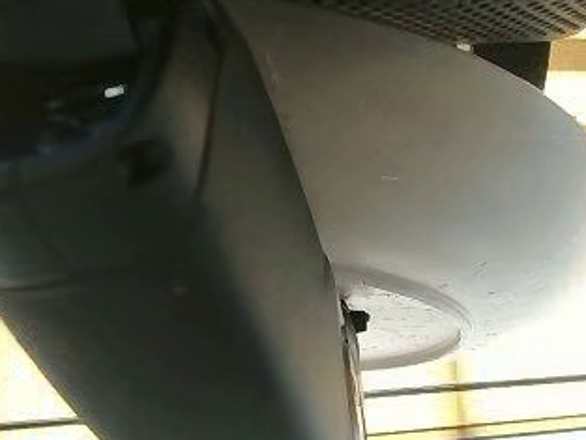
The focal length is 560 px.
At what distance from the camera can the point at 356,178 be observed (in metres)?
0.083

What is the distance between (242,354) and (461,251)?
0.044 m

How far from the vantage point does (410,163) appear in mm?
83

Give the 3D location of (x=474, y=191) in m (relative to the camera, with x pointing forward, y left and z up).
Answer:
(0.088, -0.029, 0.005)

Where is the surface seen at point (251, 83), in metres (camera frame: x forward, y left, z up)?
(0.066, 0.005, 0.015)

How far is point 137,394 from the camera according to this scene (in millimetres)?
70

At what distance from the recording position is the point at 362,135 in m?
0.080

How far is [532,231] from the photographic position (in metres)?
0.095

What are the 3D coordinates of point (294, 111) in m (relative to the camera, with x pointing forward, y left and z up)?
(0.077, 0.000, 0.015)

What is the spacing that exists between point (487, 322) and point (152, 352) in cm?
7.1

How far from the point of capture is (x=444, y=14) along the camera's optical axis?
7.1 centimetres

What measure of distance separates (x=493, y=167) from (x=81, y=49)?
0.061m

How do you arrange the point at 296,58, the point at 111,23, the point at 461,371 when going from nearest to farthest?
the point at 111,23 < the point at 296,58 < the point at 461,371

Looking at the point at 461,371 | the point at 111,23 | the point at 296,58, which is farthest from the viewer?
the point at 461,371

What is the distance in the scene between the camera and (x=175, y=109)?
52 millimetres

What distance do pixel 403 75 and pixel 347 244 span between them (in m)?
0.027

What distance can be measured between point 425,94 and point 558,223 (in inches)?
1.51

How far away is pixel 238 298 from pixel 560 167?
0.062m

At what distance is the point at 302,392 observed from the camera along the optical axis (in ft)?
0.258

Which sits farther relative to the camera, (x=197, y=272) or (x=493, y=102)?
(x=493, y=102)

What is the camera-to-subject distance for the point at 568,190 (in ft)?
0.311

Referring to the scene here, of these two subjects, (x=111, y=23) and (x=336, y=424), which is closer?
(x=111, y=23)

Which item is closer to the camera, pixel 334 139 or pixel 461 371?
pixel 334 139
